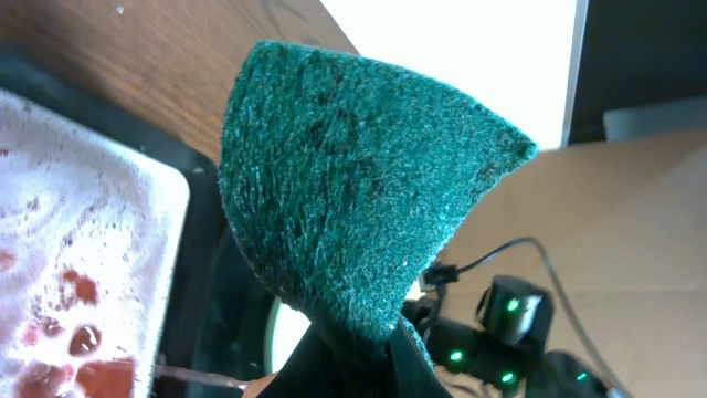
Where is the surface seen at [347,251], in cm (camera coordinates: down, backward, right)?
(1.0, -7.3, -0.2)

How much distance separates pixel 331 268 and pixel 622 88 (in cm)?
101.1

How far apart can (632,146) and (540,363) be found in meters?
0.818

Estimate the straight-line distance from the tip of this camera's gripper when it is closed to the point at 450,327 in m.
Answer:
0.371

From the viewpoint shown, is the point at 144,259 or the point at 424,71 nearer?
the point at 144,259

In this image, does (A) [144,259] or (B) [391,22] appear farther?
(B) [391,22]

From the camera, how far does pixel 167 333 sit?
248 mm

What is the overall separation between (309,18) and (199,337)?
0.437 m

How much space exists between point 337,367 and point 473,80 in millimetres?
771

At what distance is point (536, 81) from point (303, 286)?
2.769ft

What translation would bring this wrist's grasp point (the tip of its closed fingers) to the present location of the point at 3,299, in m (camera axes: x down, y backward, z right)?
(0.016, -0.082, -0.174)

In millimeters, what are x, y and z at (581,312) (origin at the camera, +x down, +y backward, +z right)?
(273, -863, 546)

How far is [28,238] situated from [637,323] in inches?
41.40

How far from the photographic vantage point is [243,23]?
0.379 metres

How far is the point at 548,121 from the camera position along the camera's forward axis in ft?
2.997

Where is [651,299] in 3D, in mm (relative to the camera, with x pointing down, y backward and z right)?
(226, -809, 672)

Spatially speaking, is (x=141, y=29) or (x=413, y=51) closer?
(x=141, y=29)

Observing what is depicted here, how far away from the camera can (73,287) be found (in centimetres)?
20.4

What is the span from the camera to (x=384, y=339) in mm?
73

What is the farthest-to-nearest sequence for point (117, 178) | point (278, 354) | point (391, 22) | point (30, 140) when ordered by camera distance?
point (391, 22) → point (278, 354) → point (117, 178) → point (30, 140)

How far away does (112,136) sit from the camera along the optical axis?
0.228 meters

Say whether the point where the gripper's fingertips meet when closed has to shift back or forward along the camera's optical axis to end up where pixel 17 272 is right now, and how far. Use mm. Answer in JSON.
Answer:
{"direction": "forward", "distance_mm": 87}

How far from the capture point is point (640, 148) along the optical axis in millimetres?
924

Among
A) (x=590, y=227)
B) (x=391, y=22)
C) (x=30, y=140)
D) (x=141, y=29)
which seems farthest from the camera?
(x=590, y=227)

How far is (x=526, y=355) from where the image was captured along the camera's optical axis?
397 mm

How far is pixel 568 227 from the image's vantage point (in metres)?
0.940

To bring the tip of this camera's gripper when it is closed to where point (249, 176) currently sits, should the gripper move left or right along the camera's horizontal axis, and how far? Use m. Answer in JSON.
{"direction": "left", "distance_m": 0.021}
